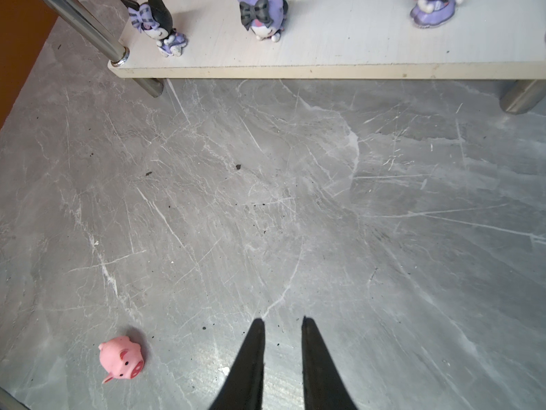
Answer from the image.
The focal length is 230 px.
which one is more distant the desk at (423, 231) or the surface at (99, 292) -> The surface at (99, 292).
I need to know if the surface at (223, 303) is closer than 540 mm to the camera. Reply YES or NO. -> YES.
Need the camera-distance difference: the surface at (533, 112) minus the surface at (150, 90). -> -166 mm.
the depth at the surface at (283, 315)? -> 230 mm.
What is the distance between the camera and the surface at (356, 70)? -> 201 mm.
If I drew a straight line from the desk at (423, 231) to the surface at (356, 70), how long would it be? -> 150 mm.
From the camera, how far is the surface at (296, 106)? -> 284 mm.
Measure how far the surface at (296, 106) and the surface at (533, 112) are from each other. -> 230 mm.
